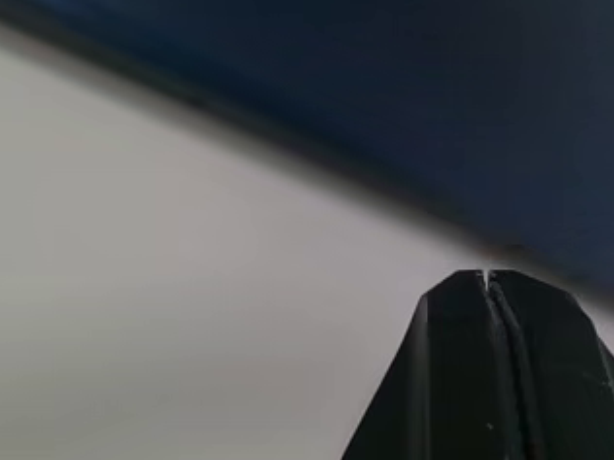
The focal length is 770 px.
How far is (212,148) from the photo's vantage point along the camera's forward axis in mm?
110

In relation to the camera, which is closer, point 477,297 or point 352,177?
point 477,297

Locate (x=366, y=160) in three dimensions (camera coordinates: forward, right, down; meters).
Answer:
(0.114, 0.009, -0.010)

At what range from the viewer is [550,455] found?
59 mm

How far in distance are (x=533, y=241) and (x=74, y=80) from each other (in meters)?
0.072

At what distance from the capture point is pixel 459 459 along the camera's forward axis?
5.9 centimetres

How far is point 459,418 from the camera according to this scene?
6.3 cm

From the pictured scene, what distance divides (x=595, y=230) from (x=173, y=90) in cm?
7.4

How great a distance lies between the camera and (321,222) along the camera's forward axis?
0.372ft

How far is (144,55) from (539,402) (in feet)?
0.229

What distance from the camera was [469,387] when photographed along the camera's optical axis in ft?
0.216

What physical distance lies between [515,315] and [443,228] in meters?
0.045

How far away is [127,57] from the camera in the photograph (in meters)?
0.106

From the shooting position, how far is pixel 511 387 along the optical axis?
6.5cm

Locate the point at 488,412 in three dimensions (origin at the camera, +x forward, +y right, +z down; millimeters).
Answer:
(63, 15, 15)

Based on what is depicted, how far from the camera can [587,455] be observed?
0.193 feet

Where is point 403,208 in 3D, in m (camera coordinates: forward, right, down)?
(0.121, 0.015, -0.003)

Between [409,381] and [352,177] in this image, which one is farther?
[352,177]

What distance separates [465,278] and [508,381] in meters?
0.021
